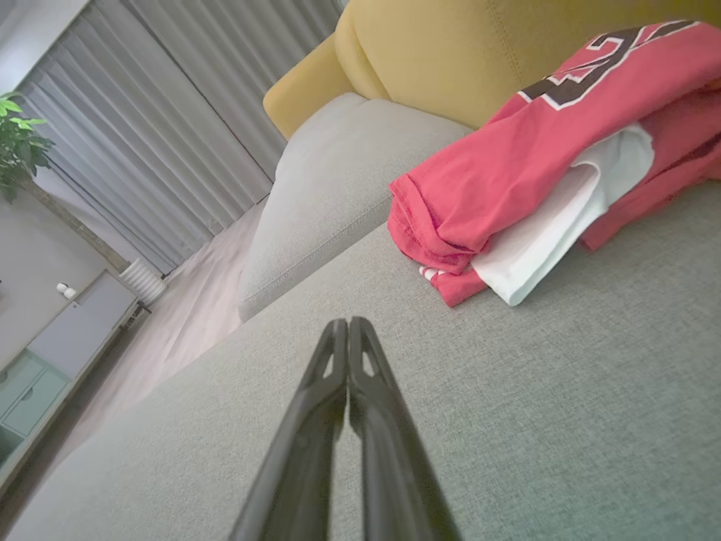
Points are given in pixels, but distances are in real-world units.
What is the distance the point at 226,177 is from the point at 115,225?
1.300 meters

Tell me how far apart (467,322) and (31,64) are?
14.091 feet

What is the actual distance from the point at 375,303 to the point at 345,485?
0.145 metres

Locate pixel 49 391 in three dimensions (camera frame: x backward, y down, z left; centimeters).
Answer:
(-192.2, 67.5, 175.3)

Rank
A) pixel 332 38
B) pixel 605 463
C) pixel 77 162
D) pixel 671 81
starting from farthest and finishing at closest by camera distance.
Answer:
pixel 77 162 > pixel 332 38 > pixel 671 81 > pixel 605 463

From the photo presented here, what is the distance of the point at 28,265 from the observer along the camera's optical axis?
2620mm

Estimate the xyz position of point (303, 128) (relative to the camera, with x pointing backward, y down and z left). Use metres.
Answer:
(-2.383, -0.888, 0.360)

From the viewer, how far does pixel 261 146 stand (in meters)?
3.634

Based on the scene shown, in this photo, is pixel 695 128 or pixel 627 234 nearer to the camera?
pixel 695 128

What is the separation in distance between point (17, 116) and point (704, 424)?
13.280 ft

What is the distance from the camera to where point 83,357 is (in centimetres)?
223.1

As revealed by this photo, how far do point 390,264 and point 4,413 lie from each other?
7.765 ft

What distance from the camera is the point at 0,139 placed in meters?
2.557

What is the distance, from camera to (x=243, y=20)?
3.188 m

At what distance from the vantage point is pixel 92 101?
128.59 inches

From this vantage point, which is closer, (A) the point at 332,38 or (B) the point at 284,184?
(B) the point at 284,184

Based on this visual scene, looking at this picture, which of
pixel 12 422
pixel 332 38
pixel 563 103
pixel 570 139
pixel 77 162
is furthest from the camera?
pixel 77 162

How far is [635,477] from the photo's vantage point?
0.130 metres

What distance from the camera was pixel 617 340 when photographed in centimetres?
17.0

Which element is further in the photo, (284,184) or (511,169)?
(284,184)

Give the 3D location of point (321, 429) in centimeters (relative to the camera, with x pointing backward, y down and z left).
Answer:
(-6.9, 3.1, 0.8)

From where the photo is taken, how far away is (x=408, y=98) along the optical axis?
1.157 m

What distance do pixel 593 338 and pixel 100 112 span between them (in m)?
4.262
